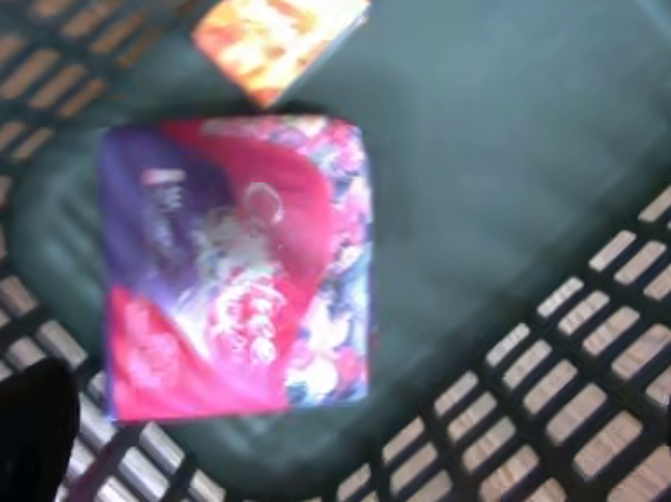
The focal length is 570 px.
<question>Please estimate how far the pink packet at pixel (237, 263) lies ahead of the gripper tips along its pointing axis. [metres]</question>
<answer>0.131 m</answer>
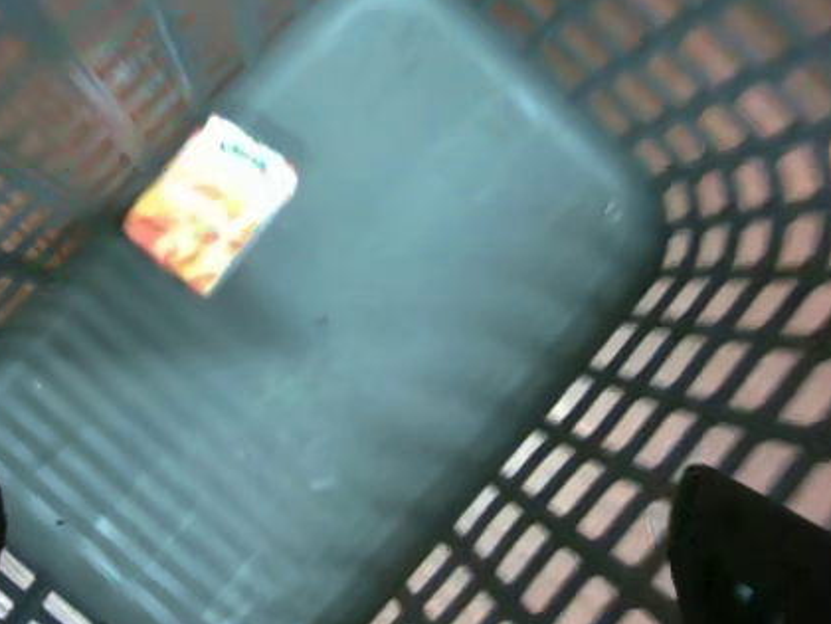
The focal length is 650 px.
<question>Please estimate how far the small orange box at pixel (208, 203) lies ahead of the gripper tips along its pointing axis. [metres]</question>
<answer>0.222 m</answer>
